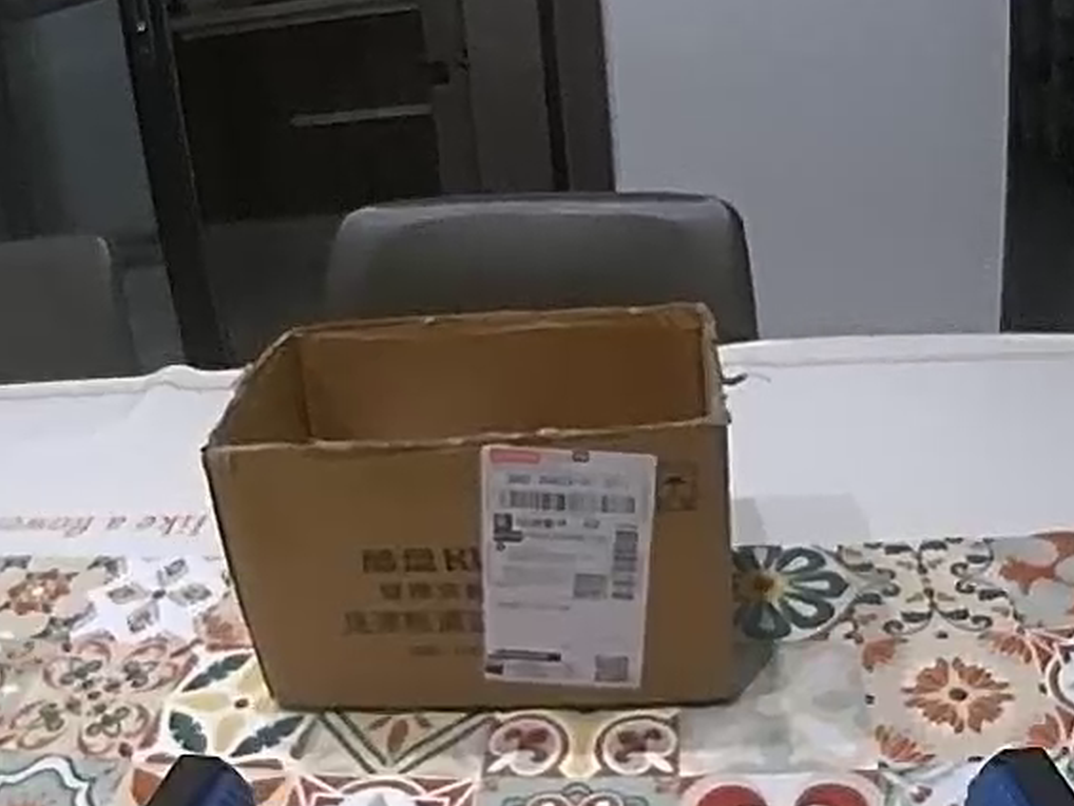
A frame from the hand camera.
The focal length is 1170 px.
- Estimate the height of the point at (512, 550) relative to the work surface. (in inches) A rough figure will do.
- 4 inches
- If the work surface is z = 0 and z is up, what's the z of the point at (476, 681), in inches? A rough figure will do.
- 1 inch
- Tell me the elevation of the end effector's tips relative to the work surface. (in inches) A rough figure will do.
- 11 inches
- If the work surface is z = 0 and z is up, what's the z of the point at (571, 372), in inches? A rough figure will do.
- 5 inches
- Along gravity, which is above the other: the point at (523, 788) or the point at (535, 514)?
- the point at (535, 514)
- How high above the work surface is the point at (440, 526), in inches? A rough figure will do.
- 4 inches
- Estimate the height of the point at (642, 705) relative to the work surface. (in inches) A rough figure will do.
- 0 inches
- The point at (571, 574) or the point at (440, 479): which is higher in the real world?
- the point at (440, 479)
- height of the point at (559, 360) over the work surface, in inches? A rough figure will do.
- 5 inches
